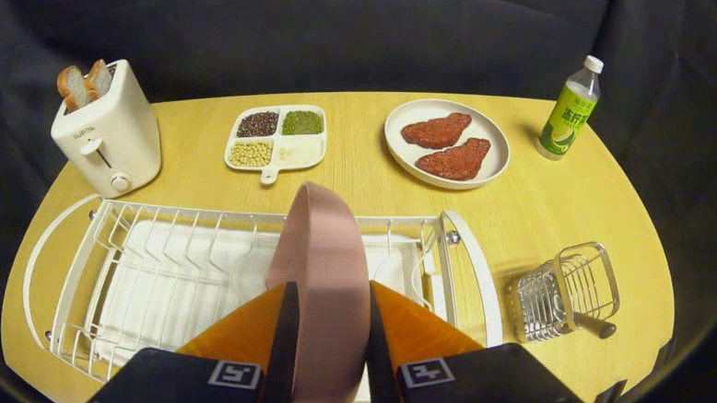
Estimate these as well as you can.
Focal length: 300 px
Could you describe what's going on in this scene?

A gripper with orange and black fingers is holding a pink dish over a white wire dish rack on a light wooden table. Around the rack are a white toaster with bread in it, a divided dish of beans or grains, a plate with two pieces of meat, a bottle with a green label and a metal wire basket. The background is covered with dark fabric.

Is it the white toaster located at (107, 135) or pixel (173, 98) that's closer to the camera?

white toaster located at (107, 135)

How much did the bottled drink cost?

I can't tell the price of the drink from this photo.

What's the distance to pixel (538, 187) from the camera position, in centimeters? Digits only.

41.1

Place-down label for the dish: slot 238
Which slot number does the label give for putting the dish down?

The label gives slot 238.

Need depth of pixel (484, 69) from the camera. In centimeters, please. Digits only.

59.9

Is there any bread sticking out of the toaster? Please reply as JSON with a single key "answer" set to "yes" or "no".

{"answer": "yes"}

